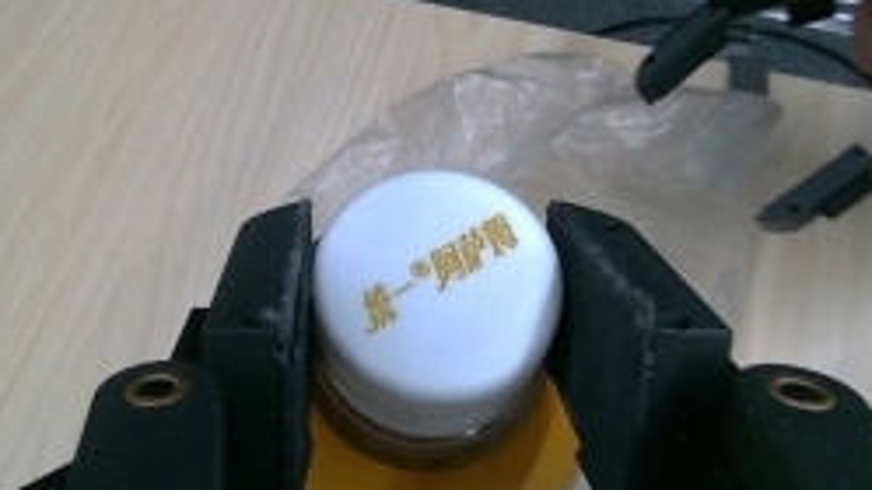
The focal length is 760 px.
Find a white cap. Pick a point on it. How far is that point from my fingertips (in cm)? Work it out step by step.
Where the fingertips would meet: pixel (429, 267), depth ≈ 11.4 cm
White cap: pixel (432, 264), depth ≈ 9.2 cm
Forward = object depth - fingertip depth = 9.2 - 11.4 = -2.2 cm
Right of the fingertips ≈ -0.1 cm
Down from the fingertips ≈ -0.2 cm
Total distance = √(forward² + right² + down²) = √((-2.2)² + (-0.1)² + (-0.2)²) = 2.2 cm
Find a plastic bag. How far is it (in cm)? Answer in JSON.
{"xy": [537, 120], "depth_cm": 35.0}
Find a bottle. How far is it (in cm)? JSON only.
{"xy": [443, 435], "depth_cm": 9.1}
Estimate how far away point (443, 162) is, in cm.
34.3
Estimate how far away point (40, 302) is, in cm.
39.5
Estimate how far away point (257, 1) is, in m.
0.48
